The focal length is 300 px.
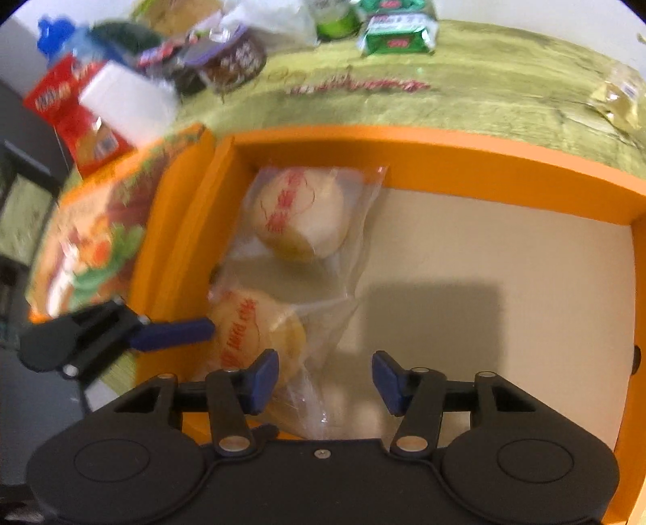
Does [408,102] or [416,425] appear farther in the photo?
[408,102]

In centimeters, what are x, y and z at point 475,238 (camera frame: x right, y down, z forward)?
(11.0, -3.3, 20.1)

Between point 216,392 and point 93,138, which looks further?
point 93,138

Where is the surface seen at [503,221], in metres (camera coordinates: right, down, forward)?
(0.135, -0.047, 0.197)

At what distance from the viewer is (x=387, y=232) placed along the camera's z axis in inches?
8.84

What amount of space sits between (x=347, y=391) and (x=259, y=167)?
0.677 ft

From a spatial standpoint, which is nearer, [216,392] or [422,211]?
[216,392]

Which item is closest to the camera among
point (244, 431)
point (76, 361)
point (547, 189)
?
point (244, 431)

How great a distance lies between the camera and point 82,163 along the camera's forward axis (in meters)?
0.413

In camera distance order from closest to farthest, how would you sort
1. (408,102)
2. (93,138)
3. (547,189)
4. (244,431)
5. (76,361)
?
(244,431) < (76,361) < (547,189) < (408,102) < (93,138)

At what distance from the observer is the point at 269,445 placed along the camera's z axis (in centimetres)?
5.6

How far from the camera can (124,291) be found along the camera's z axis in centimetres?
25.2

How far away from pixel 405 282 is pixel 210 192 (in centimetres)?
17.1

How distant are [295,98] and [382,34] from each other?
137mm

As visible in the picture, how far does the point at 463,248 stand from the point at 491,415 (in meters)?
0.162

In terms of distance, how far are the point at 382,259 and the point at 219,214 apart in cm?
14.0

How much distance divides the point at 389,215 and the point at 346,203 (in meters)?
0.046

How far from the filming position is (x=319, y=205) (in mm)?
196

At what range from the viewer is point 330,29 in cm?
31.7

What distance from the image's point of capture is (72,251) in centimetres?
33.3

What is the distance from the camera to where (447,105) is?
24.4 centimetres

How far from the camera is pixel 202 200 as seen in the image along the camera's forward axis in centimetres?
22.8

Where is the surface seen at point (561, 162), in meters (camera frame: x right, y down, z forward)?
(0.160, -0.082, 0.146)
